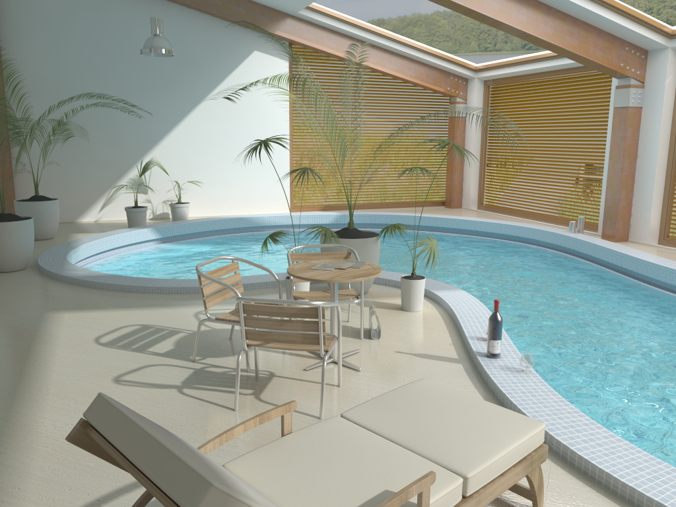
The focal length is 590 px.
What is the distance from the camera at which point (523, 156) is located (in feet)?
42.2

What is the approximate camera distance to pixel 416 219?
12.4 m

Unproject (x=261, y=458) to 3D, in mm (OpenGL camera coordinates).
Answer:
(-301, -801, -2288)

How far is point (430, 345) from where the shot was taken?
189 inches

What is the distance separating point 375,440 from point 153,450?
112 cm

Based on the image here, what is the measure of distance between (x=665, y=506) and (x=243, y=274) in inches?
254

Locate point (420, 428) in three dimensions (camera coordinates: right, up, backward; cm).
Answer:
(36, -75, -253)

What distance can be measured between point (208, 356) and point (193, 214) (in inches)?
324

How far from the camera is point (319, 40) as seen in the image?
1232cm

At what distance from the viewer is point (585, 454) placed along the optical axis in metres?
3.01

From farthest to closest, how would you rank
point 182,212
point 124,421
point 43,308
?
point 182,212 > point 43,308 > point 124,421

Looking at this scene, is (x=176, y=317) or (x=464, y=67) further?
(x=464, y=67)

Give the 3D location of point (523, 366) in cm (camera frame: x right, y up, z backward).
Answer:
(128, -78, -404)

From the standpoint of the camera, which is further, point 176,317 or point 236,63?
point 236,63

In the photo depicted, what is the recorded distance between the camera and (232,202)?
41.3 feet

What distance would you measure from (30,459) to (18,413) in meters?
0.62

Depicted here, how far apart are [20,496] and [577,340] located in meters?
4.87

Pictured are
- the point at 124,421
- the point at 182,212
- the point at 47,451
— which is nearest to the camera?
the point at 124,421

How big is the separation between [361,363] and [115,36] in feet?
31.1

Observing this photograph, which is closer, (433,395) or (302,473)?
(302,473)

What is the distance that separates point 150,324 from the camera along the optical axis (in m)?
5.30

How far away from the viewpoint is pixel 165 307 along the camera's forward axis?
5.84 meters

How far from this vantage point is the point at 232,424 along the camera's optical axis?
346 centimetres
